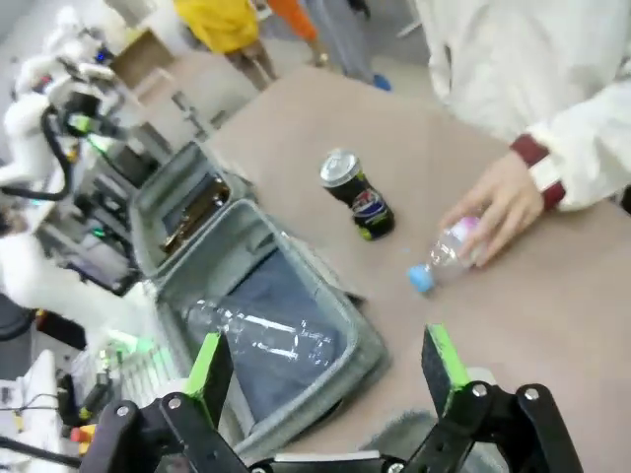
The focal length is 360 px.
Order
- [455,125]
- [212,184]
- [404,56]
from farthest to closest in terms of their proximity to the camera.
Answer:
1. [404,56]
2. [212,184]
3. [455,125]

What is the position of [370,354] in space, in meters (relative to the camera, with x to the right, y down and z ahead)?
(0.054, 0.110, 0.345)

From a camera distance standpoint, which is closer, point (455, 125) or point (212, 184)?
point (455, 125)

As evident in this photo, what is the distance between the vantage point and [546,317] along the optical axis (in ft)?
1.07

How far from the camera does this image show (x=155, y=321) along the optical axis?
81.3cm

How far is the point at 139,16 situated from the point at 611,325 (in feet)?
17.73

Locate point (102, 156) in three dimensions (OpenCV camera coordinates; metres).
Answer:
(-1.150, -0.476, 1.652)

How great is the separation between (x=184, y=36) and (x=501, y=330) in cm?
515.7

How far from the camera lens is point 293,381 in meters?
0.42

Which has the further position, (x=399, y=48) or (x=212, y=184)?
(x=399, y=48)

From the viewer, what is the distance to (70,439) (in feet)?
2.19

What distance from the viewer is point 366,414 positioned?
0.37 m

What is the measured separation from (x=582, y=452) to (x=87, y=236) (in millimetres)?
2475

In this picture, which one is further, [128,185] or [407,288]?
[128,185]

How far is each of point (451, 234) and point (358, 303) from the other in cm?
14.5

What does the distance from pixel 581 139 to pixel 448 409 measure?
35.3 centimetres

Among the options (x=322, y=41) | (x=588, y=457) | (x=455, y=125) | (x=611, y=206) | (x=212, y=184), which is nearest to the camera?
(x=588, y=457)

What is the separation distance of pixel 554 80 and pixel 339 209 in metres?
0.37

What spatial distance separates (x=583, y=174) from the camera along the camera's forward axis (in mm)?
304

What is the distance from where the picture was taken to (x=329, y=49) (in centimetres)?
183.8

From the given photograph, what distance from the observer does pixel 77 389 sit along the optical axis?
83.8cm

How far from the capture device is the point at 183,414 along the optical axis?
89mm

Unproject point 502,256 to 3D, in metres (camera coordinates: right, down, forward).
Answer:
(0.220, 0.014, 0.386)
